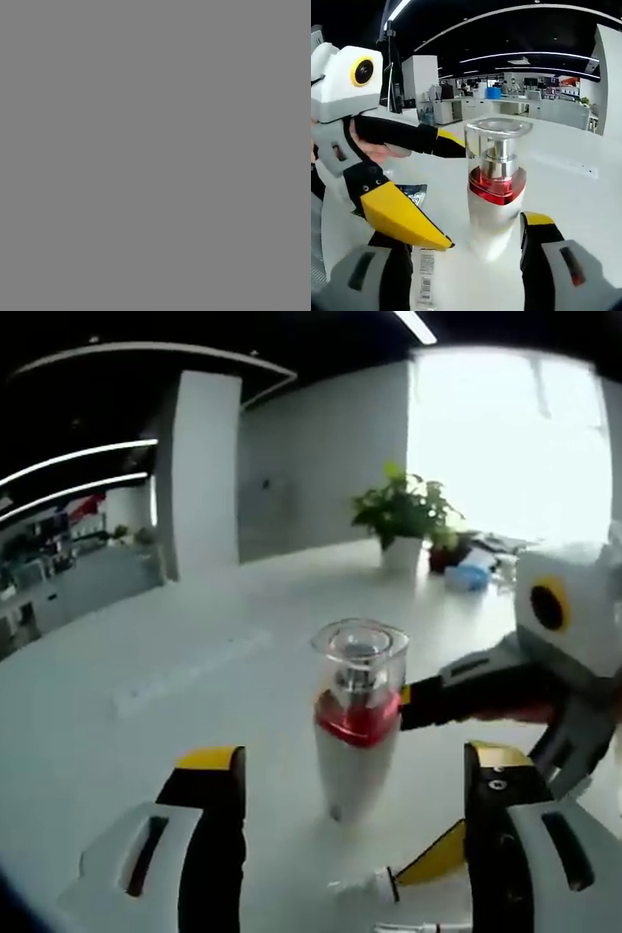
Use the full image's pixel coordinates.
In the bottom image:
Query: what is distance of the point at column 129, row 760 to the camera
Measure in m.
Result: I'd estimate 0.227 metres.
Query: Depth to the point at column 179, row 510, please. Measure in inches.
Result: The depth is 84.6 inches.
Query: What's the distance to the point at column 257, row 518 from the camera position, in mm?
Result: Approximately 3113 millimetres.
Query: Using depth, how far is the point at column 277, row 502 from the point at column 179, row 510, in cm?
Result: Approximately 113.8 centimetres.
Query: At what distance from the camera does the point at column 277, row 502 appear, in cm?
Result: Roughly 286.3 centimetres.
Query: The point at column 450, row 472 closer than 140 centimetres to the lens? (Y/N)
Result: N.
